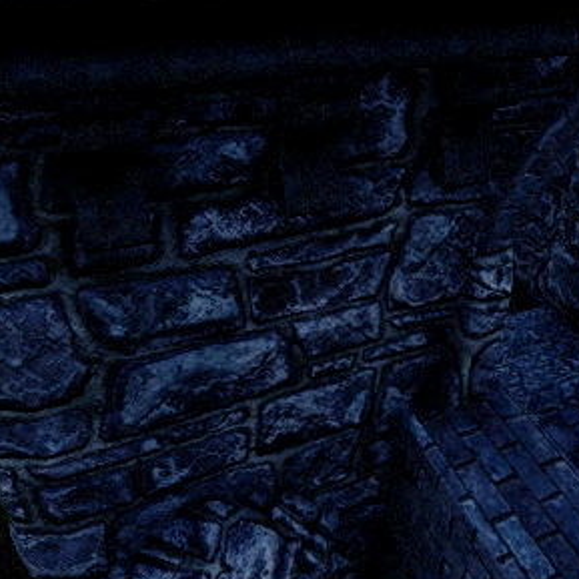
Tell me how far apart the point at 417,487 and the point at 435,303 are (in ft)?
4.98

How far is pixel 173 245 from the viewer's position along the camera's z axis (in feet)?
11.6

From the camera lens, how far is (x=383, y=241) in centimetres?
405

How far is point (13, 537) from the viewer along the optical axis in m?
4.84

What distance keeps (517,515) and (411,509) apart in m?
1.11

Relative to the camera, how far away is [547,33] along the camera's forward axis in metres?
3.05

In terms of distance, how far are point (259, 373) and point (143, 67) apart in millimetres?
2342

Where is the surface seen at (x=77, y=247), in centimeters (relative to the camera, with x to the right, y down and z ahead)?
(-102, -23, 336)

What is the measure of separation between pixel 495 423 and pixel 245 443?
1928mm

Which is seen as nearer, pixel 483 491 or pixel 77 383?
pixel 77 383

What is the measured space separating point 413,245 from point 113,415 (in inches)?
83.0

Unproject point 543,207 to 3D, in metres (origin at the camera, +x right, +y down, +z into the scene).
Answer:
(4.39, -1.42, 10.43)

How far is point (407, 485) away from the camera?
5.28 m

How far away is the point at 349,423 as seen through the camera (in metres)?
5.02

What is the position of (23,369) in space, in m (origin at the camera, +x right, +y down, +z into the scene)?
(-1.37, 0.39, 3.69)

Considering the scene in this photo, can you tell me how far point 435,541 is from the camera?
5.00 metres

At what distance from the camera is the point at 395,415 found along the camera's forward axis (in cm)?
519

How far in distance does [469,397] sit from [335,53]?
3.26m

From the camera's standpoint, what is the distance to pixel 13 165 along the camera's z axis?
3.01m
